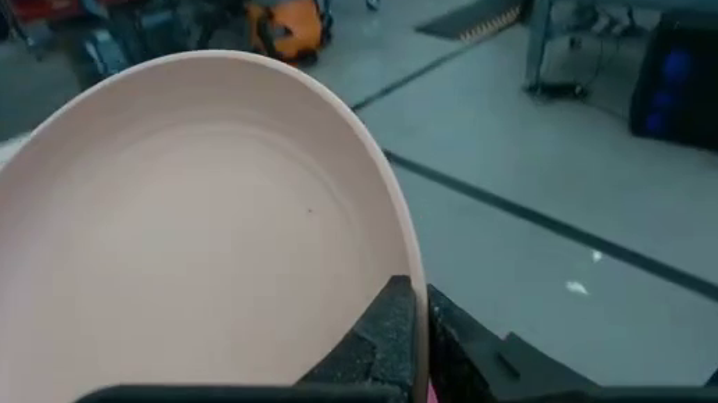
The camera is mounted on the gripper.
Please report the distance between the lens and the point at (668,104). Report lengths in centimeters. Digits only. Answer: 184.4
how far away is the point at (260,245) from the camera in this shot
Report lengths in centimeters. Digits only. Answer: 15.6
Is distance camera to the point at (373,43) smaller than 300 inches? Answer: Yes
